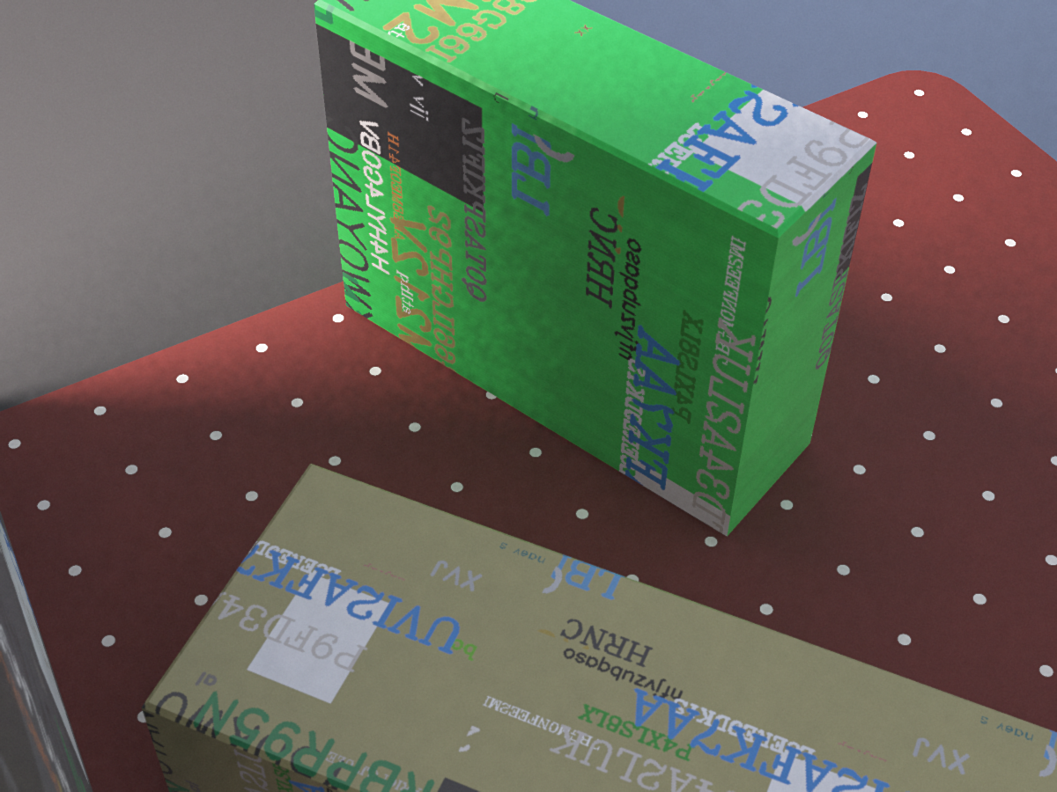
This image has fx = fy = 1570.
How far away does the box at (595, 231) sit from the point where this was shot? In m, please.
0.257m.
In the actual world, the spot at pixel (67, 682) is how far from the box at (595, 231)? In m, please.
0.116m.
What is the distance between the camera and the spot at pixel (872, 686)? In m, please.
0.224m.
What is the true 3D distance from the spot at pixel (517, 74) to the spot at pixel (872, 686)? In m, please.
0.111m.
please estimate depth for the spot at pixel (517, 74)
In m, please.
0.255m.
What's the camera depth reading for the spot at pixel (938, 103)? In m, please.
0.372m.
